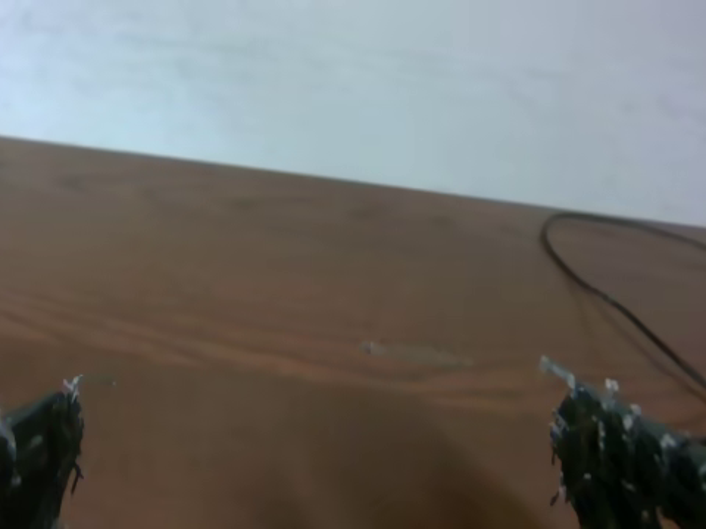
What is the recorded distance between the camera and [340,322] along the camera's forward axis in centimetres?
37.7

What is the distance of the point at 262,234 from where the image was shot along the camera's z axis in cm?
47.5

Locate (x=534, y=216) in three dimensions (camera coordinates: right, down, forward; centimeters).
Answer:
(21.5, -5.7, 59.2)

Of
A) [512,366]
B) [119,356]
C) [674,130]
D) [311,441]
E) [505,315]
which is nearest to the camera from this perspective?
[311,441]

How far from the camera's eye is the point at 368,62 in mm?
541

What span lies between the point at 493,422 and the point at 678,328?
228 mm

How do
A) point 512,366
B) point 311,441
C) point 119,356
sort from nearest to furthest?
1. point 311,441
2. point 119,356
3. point 512,366

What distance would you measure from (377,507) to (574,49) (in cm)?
50.3

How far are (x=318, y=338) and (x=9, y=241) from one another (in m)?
0.30

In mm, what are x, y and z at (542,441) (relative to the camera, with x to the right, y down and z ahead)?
(117, 111, 309)

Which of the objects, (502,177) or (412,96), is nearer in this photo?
(412,96)

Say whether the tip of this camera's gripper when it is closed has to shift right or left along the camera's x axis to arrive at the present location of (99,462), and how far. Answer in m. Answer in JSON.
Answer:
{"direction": "left", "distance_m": 0.129}

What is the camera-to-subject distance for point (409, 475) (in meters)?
0.27

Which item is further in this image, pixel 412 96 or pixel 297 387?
pixel 412 96

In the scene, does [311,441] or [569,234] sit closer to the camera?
[311,441]

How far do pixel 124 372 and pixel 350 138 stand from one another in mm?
393

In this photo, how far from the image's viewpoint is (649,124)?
0.57 metres

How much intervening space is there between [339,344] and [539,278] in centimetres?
22.7

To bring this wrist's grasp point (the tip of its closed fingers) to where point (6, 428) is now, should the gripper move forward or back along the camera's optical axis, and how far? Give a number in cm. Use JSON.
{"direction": "back", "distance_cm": 1.9}

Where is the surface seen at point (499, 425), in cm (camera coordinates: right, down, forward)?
(9.2, 10.3, 31.4)

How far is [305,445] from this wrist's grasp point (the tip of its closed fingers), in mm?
199

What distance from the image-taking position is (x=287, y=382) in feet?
1.04

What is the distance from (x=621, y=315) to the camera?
440mm

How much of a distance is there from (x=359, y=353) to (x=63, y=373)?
0.20 meters

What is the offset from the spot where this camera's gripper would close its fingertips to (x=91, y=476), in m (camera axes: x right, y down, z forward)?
(-0.130, 0.079, 0.147)

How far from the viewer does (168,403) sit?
0.29 meters

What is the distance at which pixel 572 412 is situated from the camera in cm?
8.9
